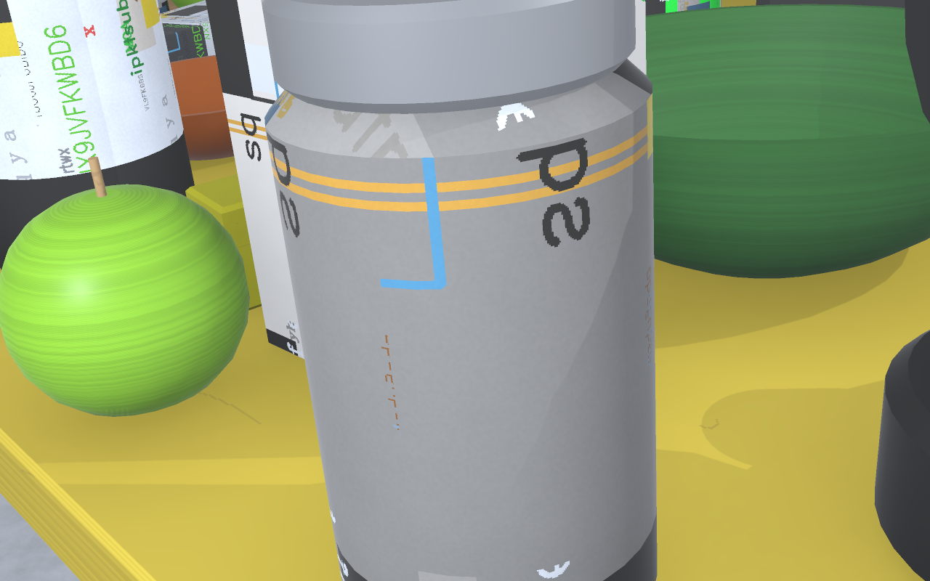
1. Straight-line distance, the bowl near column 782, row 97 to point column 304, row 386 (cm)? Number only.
23.1
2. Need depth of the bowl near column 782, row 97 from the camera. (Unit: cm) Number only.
41.8
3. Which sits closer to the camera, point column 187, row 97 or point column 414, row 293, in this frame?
point column 414, row 293
